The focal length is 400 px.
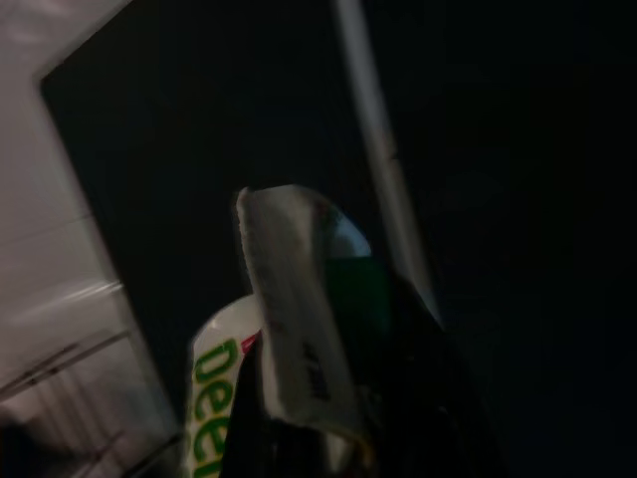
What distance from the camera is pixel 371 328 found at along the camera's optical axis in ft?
0.233

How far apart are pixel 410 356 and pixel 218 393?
0.199 ft

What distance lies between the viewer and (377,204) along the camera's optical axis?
0.596 metres

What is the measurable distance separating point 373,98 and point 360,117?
31mm

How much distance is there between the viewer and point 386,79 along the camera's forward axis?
53.9 cm

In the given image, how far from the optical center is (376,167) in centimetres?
58.0

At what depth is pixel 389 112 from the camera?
55.0 centimetres

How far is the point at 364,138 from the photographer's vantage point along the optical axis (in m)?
0.576

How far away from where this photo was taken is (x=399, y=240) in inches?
23.48

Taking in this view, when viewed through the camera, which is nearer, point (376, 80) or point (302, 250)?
point (302, 250)

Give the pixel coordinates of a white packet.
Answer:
(290, 309)

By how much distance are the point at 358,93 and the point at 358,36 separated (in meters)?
0.074

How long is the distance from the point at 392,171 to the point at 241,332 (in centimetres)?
49.4

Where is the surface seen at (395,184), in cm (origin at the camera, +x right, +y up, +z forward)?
(11.1, 8.0, 57.5)

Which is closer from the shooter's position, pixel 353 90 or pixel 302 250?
pixel 302 250

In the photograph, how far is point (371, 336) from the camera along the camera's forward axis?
7.0 centimetres

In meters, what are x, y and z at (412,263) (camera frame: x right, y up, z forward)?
(0.140, -0.035, 0.597)
